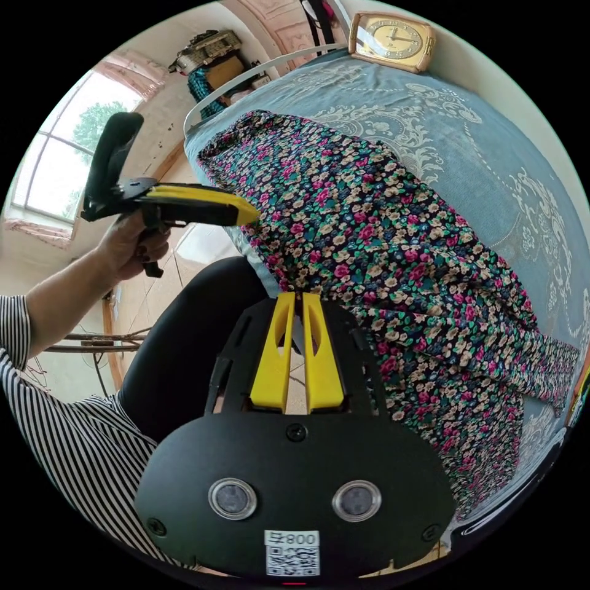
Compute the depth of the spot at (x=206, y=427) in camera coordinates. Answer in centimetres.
4.3 cm, roughly.
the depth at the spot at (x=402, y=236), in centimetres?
Somewhere near 21.9 cm.
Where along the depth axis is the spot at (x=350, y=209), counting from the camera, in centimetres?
Around 24.5 cm.
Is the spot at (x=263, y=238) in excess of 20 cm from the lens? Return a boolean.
True
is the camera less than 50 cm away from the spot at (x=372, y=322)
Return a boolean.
True
